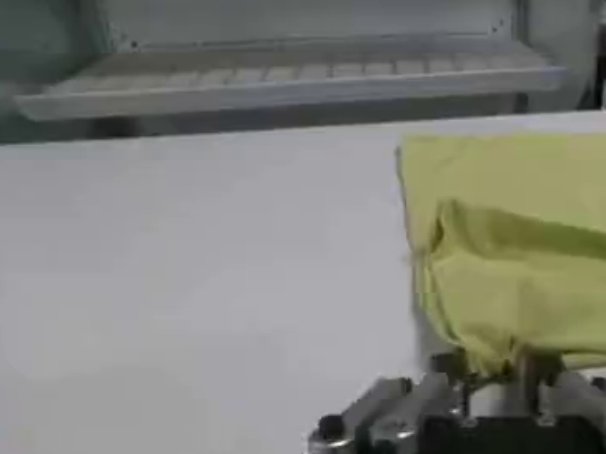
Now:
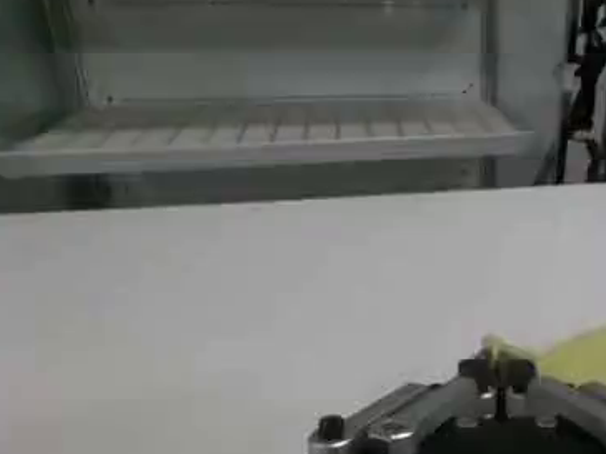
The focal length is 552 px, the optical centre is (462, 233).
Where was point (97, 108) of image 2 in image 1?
[122, 54]
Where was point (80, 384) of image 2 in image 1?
[88, 304]
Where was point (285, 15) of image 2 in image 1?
out of view
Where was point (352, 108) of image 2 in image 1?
[378, 48]
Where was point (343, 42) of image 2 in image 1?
out of view
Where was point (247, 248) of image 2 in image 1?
[264, 174]
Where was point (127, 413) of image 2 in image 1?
[133, 331]
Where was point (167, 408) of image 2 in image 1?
[175, 326]
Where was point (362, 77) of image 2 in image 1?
[387, 16]
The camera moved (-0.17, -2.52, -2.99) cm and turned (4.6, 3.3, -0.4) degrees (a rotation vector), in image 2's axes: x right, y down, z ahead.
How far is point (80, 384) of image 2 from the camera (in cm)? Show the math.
Same point in image 1: (88, 304)
Lens distortion: small
With the camera's turn undone = (88, 304) rotated by (-4.6, -3.3, 0.4) degrees = (33, 351)
Parallax in x = 33 - 80 = -47 px
Pixels from centre = 33 - 462 = -429 px
Depth = (focal length * move right - pixels from centre * move ahead) / parallax = (552 * (-0.17) - (-429) * (-2.99)) / (-47) = (-93.84 - 1282.71) / (-47) = -1376.55 / (-47) = 29.3 cm
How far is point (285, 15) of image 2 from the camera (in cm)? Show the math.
Same point in image 1: out of view, so can't triangulate
Estimated depth ~ 119.5 cm
